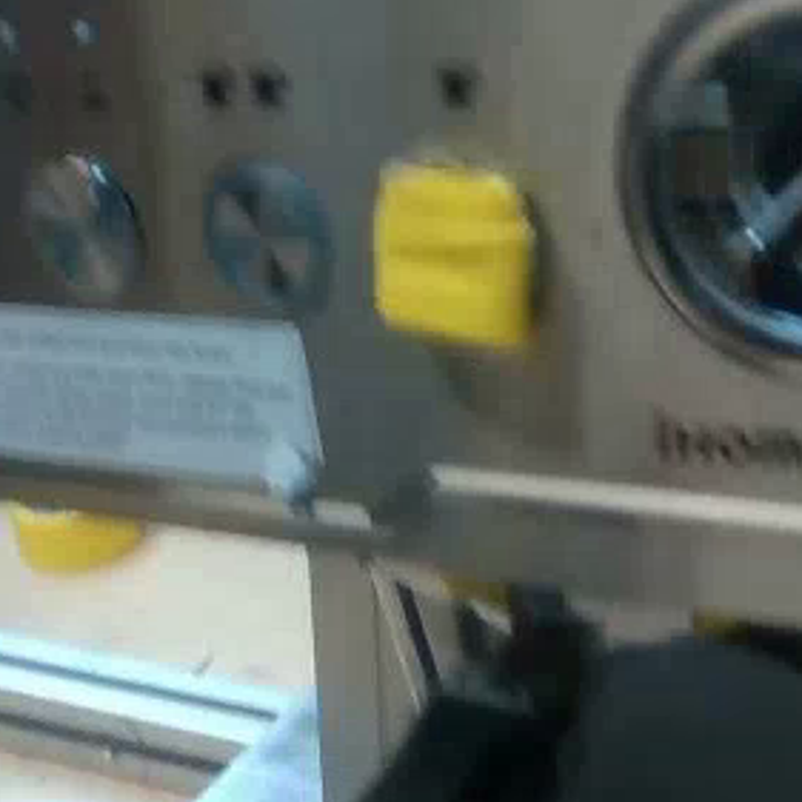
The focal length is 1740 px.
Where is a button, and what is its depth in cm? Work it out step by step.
Position in the image: (455, 229)
Edges: (451, 342), (458, 168)
Size in the image = √((458 - 451)² + (342 - 168)²) = 174 px
True size ≈ 2.1 cm
Depth = focal length · true size / size in the image = 1740 · 2.1 / 174 = 21.0 cm
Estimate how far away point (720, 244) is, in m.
0.206
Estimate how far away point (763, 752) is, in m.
0.327
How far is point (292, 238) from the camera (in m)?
0.234
